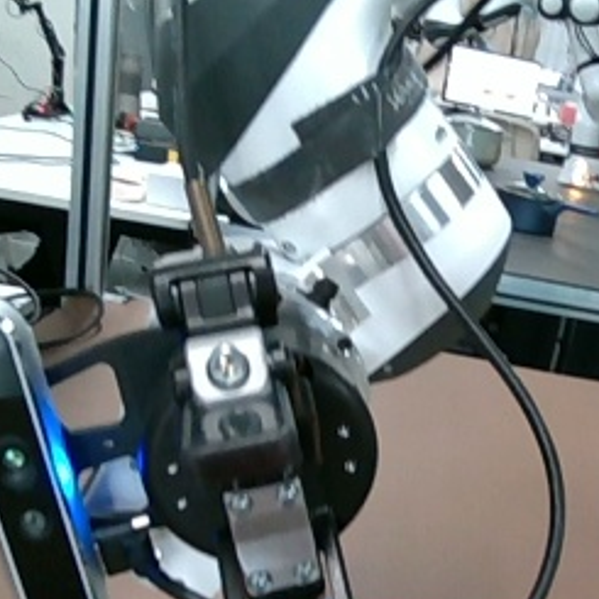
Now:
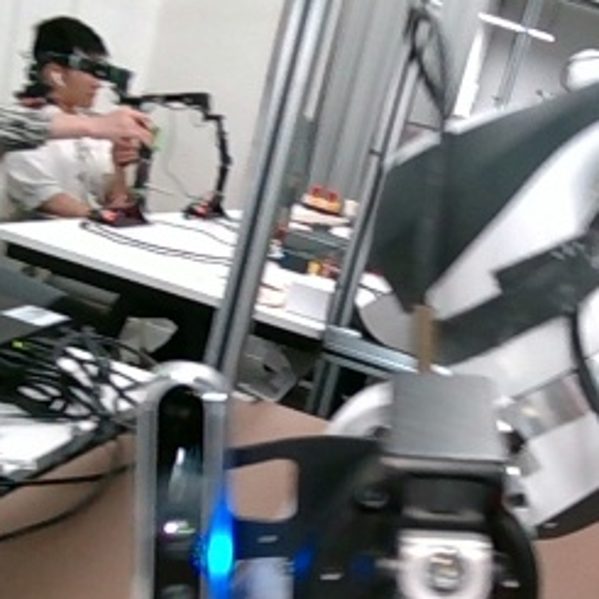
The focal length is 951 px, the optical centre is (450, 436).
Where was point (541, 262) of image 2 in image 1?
[340, 108]
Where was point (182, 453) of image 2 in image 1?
moved
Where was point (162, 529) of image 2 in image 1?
moved
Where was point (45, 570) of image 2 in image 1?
out of view
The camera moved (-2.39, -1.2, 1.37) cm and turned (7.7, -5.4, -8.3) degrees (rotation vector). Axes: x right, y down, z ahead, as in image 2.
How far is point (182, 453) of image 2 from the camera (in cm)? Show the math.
Same point in image 1: it moved, so can't triangulate
Depth by eye ≈ 27.9 cm
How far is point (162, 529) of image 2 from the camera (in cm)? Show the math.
Same point in image 1: it moved, so can't triangulate
Depth by eye ≈ 26.8 cm
